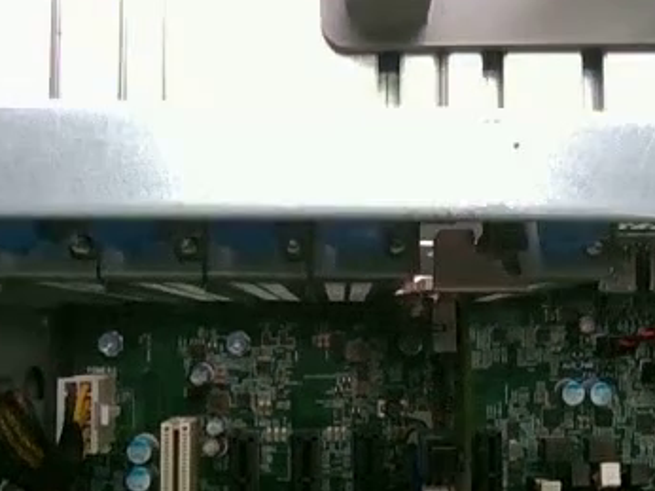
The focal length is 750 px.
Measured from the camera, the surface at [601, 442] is 24.4 cm away.
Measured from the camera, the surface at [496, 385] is 25.2 cm away.
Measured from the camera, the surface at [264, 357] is 25.6 cm away.
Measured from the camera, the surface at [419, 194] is 10.9 cm away.
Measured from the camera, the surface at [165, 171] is 11.0 cm away.
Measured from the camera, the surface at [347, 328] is 25.6 cm away.
